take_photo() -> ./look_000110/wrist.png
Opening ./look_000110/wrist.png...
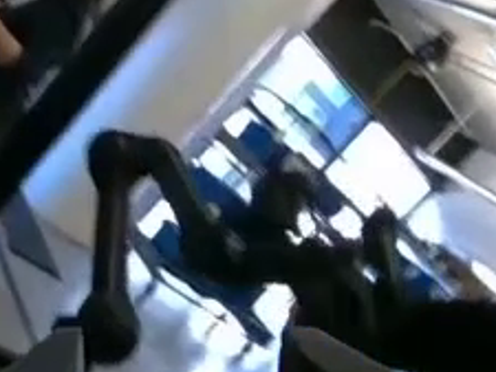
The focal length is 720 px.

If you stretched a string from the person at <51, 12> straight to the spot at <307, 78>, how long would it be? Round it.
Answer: They're about 3.0 m apart.
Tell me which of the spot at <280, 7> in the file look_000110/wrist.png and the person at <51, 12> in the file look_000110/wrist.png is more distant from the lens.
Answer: The spot at <280, 7> in the file look_000110/wrist.png.
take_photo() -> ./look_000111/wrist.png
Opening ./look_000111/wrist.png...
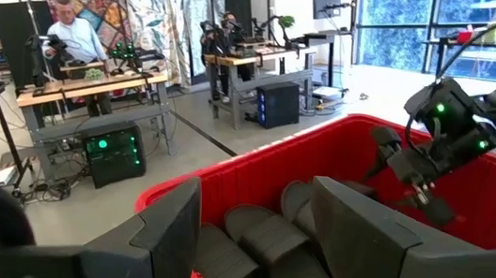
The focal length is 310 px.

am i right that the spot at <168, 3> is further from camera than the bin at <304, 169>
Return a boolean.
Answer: true
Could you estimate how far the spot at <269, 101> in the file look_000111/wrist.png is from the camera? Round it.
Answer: I'd estimate 3.5 m.
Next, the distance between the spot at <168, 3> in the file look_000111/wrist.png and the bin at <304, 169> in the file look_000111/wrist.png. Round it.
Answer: ~4.7 m
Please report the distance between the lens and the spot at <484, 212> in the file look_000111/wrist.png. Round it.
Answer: Looks like 0.6 m.
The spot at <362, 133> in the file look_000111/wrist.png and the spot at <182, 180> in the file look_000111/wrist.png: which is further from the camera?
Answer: That's the spot at <362, 133> in the file look_000111/wrist.png.
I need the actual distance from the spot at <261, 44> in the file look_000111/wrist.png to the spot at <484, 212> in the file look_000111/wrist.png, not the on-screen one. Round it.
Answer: I get 3.4 m.
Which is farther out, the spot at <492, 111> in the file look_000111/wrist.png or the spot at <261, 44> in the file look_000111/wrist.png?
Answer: The spot at <261, 44> in the file look_000111/wrist.png, it's more distant.
